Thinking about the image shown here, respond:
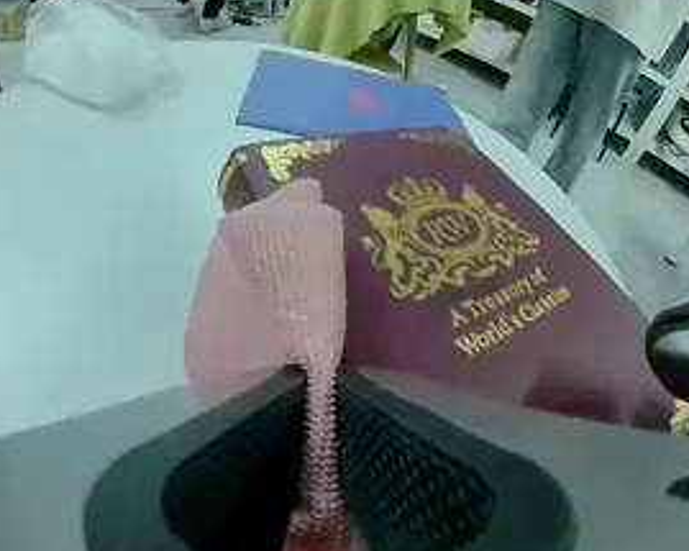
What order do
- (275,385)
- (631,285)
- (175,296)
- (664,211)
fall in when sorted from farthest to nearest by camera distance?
(664,211)
(631,285)
(175,296)
(275,385)

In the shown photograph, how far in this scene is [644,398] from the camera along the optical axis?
0.494ft

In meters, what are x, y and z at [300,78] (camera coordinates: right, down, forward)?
(-0.040, -0.182, 0.326)

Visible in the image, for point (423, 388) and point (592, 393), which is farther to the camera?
point (592, 393)

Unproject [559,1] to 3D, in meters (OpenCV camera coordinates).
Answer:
(0.607, -0.703, 0.807)

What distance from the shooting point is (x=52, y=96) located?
0.22m

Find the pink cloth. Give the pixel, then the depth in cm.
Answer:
(272, 280), 11.4 cm

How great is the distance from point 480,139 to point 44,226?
353mm

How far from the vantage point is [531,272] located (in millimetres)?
178

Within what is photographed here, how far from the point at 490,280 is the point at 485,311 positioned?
0.059ft

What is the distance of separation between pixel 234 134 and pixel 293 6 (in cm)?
126.0

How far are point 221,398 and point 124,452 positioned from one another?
26mm

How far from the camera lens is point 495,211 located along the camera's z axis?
199 mm

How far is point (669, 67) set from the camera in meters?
1.99

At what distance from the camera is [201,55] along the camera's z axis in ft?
1.02

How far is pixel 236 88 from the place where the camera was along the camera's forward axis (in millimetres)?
291

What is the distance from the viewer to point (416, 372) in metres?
0.13

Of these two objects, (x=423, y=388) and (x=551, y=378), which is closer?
(x=423, y=388)
